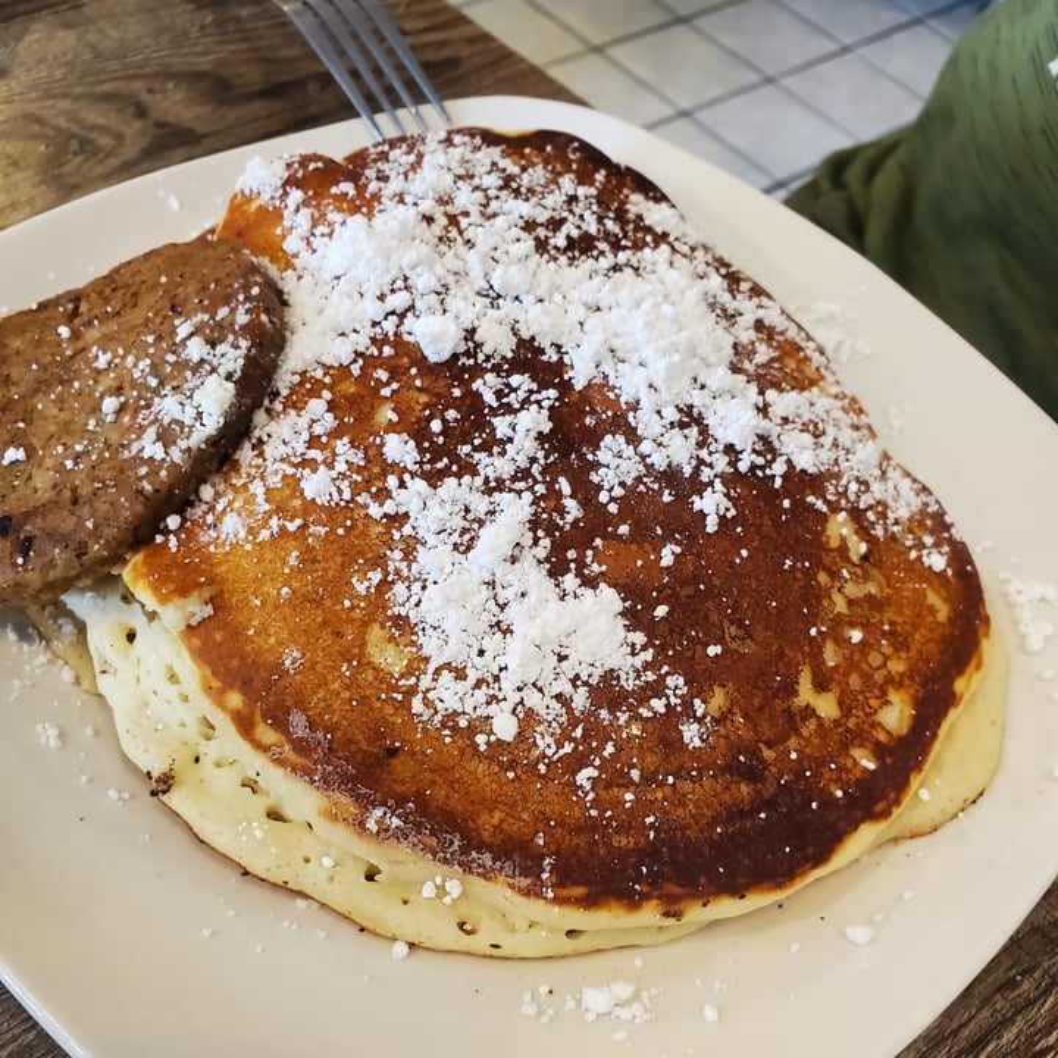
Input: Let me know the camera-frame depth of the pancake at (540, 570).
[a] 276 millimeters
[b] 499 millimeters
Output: a
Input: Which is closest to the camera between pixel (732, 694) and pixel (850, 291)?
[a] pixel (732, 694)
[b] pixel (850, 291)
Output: a
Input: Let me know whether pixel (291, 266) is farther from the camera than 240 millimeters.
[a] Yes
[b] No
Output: a
